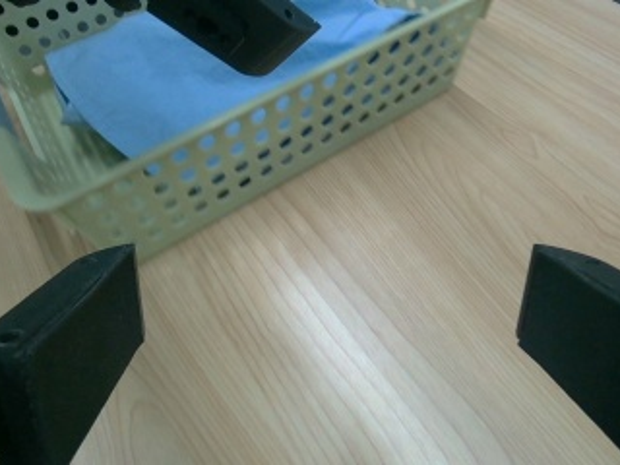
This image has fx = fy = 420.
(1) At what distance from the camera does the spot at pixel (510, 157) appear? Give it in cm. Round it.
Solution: 28 centimetres
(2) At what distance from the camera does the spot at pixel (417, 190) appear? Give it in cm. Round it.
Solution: 27 centimetres
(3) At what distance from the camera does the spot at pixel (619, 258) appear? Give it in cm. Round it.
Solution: 24 centimetres
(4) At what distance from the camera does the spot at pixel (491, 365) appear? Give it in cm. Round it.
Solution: 21 centimetres
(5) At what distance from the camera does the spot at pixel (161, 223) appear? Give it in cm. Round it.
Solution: 23 centimetres
